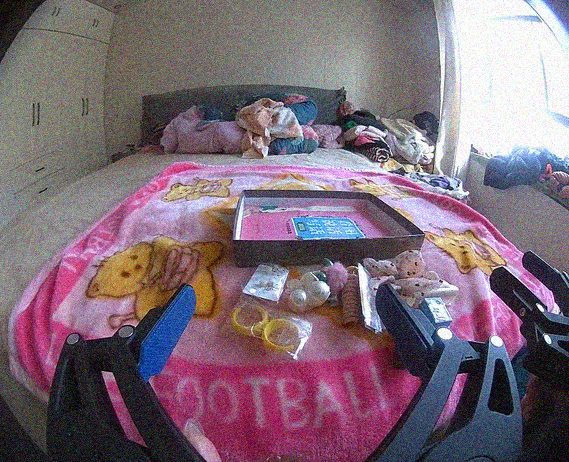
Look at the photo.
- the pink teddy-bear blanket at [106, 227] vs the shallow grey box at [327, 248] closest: The shallow grey box.
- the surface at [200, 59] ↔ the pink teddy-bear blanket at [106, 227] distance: 236 cm.
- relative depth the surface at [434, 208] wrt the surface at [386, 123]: -125 cm.
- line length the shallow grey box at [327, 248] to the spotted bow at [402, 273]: 10 cm.
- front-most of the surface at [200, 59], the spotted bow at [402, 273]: The spotted bow at [402, 273].
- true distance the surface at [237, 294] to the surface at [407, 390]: 21 cm.
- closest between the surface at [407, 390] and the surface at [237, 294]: The surface at [407, 390].
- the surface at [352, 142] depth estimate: 175 cm.
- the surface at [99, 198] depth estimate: 58 cm.
